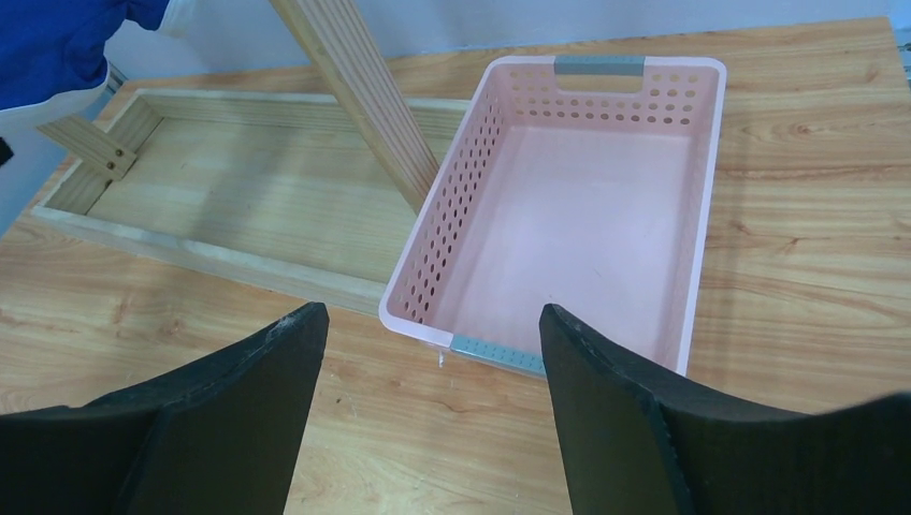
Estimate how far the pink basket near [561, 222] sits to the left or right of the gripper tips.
10.9 cm right
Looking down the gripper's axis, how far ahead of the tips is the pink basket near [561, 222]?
about 22.3 cm
